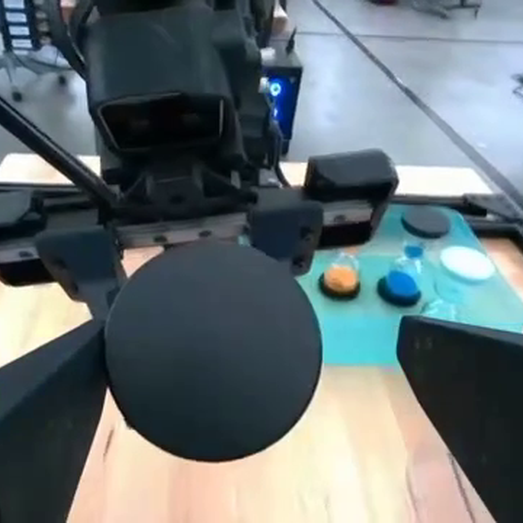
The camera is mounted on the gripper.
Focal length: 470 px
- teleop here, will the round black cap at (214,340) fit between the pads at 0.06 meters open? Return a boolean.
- True
